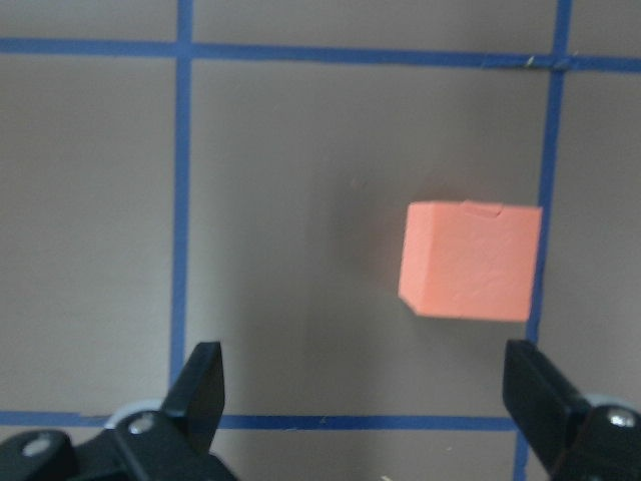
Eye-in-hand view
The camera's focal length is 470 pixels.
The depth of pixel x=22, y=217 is 0.300 metres.
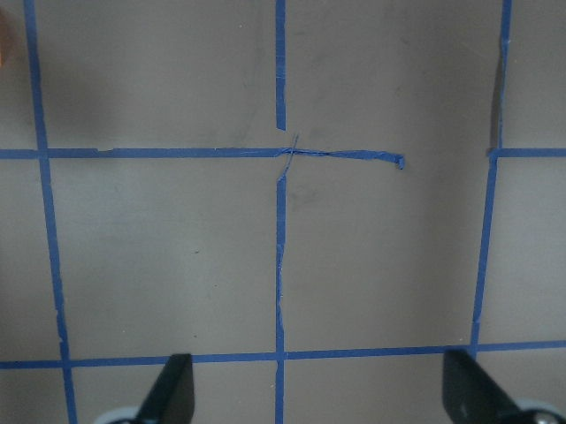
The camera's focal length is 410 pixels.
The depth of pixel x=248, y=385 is 0.493 metres.
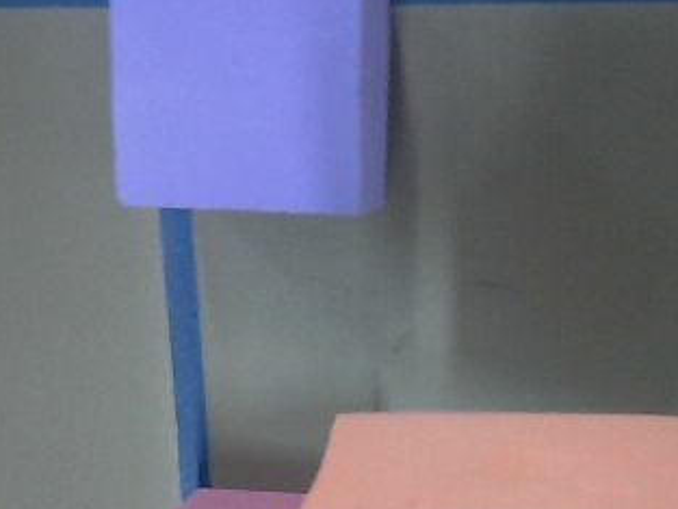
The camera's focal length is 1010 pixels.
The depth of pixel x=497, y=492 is 0.128 metres.
